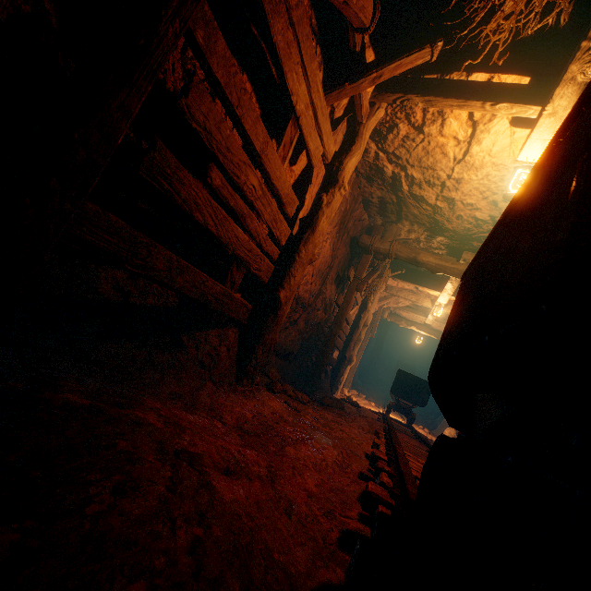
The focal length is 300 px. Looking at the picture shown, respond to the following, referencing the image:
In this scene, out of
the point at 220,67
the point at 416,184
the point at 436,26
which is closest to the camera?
the point at 220,67

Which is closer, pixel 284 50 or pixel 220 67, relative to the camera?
pixel 220 67

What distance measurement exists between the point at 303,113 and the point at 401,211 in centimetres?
435

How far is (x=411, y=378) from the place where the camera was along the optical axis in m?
8.71

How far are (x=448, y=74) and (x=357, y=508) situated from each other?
4.63 meters

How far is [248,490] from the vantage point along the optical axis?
1502 mm

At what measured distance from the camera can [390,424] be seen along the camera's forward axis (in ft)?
18.0

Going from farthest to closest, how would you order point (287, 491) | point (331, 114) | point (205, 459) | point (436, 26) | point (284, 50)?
point (331, 114) → point (436, 26) → point (284, 50) → point (287, 491) → point (205, 459)

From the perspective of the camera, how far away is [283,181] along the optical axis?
10.0ft

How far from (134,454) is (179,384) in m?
1.56

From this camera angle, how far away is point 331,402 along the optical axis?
604 cm

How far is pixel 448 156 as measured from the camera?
182 inches

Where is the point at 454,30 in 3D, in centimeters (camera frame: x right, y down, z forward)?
(170, -282, 315)

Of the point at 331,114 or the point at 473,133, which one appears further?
the point at 473,133

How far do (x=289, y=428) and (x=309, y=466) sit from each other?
64 cm

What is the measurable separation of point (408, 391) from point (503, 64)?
25.4 ft

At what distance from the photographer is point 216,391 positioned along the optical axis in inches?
117

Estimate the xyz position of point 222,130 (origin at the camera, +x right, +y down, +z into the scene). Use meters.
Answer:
(-0.53, -1.19, 2.13)

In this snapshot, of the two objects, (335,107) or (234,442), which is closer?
(234,442)

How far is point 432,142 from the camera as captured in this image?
458 cm

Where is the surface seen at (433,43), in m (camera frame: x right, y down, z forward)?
(1.43, -2.60, 3.05)

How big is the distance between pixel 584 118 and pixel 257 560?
1681 mm

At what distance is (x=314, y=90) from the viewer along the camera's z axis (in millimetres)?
2959
